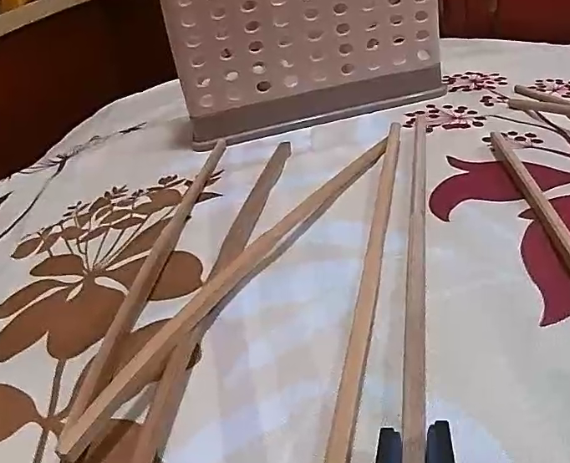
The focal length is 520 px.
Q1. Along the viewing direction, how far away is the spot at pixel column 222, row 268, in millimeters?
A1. 213 millimeters

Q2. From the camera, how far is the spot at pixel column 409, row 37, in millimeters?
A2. 332 millimeters

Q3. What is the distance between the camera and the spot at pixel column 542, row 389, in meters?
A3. 0.126 meters

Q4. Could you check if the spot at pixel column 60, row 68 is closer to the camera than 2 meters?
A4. yes

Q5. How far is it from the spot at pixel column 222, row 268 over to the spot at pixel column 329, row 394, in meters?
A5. 0.084 meters

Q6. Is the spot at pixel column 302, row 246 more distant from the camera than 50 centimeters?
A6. no

